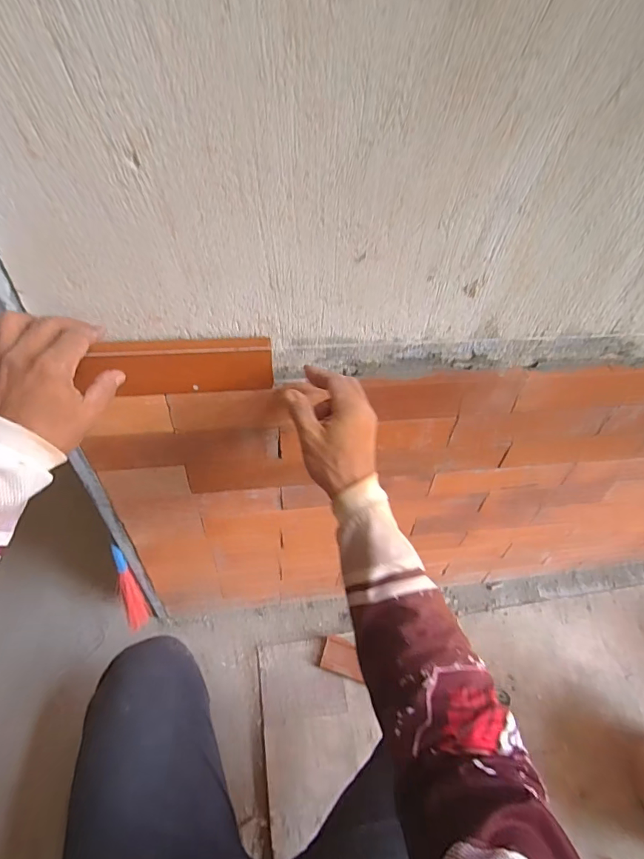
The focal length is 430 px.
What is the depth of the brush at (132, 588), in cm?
72.7
